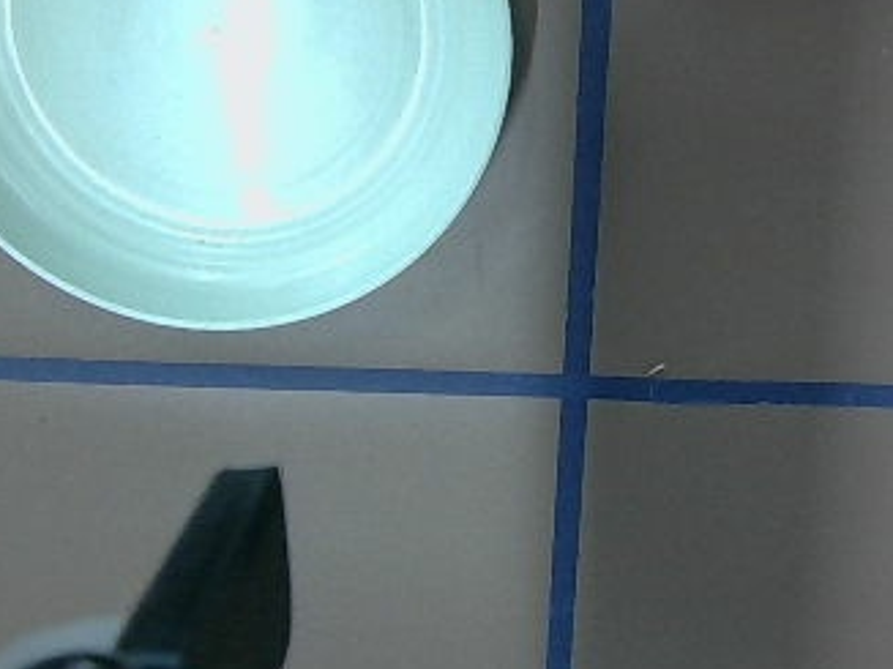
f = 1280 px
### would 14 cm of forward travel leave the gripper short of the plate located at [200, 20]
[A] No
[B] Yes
[B]

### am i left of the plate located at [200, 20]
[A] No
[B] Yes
[A]

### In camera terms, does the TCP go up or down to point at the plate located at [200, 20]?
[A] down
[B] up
[B]

